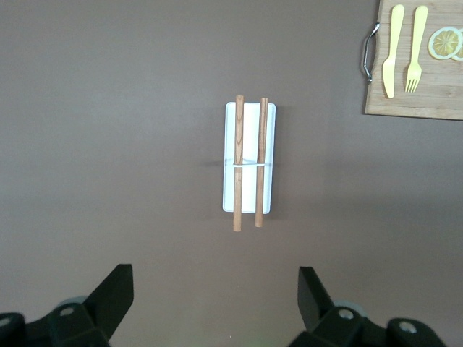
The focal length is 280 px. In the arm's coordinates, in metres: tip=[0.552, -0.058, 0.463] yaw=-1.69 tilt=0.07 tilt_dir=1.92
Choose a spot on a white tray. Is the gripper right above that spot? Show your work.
White tray: at (251, 108)
Going straight down, the gripper lands at: (240, 188)
Error right in the image ≈ 0.020 m
Error up in the image ≈ 0.144 m
Image right, in the arm's axes = (cos(yaw), sin(yaw)) = (cos(-1.69), sin(-1.69)) = (-0.119, -0.993)
Image up, in the arm's axes = (-sin(yaw), cos(yaw)) = (0.993, -0.119)
Move = error right × image right + error up × image up = 0.020 × (-0.119, -0.993) + 0.144 × (0.993, -0.119) = (0.141, -0.037) m
Target = tip + move = (0.552, -0.058) + (0.141, -0.037) = (0.693, -0.095) m
Distance to move = √(0.141² + (-0.037)²) = 0.146 m
Lined up (within 0.02 m)? 0.146 ≥ 0.02, so no
